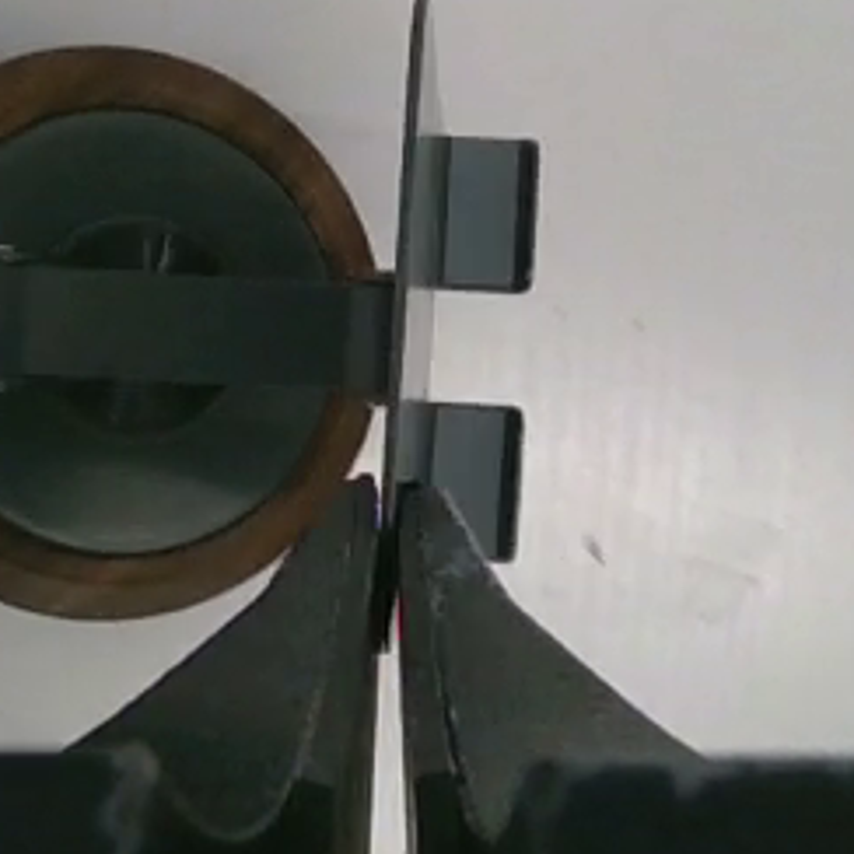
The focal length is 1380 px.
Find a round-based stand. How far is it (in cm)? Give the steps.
Position in the image: (82, 498)
Edges: (94, 50), (94, 617)
Apparent span = 617 − 50 = 567 px
Real span ≈ 8.4 cm
Depth = focal length × real span ÷ apparent span = 1380 × 8.4 ÷ 567 = 20.4 cm
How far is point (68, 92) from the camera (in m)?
0.20
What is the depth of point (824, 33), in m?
0.31
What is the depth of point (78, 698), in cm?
29.0
